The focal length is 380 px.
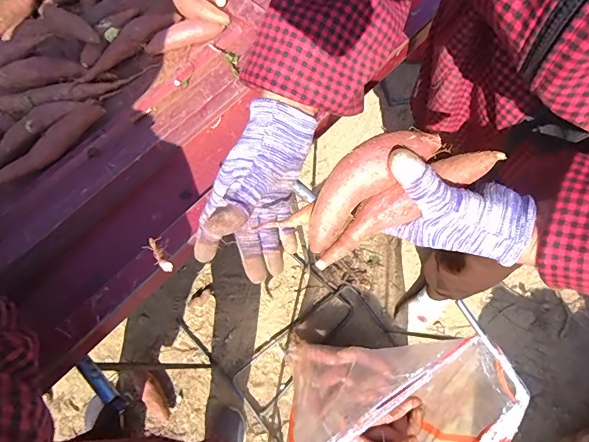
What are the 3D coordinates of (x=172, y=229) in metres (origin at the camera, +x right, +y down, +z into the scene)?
(-0.169, 0.012, 0.541)

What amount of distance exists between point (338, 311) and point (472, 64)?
0.91 m

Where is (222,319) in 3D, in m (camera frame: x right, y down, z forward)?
(-0.230, 0.319, 1.247)

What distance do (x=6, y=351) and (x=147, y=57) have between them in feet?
1.77

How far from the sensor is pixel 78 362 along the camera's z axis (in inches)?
20.85

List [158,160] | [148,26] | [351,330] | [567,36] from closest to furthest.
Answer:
[567,36], [158,160], [148,26], [351,330]

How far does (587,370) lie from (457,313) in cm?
41.9

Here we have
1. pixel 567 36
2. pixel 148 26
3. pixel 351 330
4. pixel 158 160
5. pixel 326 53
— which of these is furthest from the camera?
pixel 351 330

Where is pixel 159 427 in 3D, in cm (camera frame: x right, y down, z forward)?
(-40.4, 62.1, 116.5)

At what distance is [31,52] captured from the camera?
663 millimetres

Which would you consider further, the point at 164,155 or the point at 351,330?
the point at 351,330

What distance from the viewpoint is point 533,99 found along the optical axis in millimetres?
358

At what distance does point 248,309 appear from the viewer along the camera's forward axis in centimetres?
125.6

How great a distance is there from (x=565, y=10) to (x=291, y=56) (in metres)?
0.18

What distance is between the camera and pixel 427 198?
279mm

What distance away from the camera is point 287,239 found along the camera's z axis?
0.38 m

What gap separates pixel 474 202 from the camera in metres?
0.28

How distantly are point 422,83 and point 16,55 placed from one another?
0.66 metres

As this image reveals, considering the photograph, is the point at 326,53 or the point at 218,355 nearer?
the point at 326,53

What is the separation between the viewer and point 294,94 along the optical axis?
30.6 centimetres

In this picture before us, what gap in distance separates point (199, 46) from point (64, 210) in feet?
1.19

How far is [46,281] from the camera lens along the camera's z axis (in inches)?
24.65
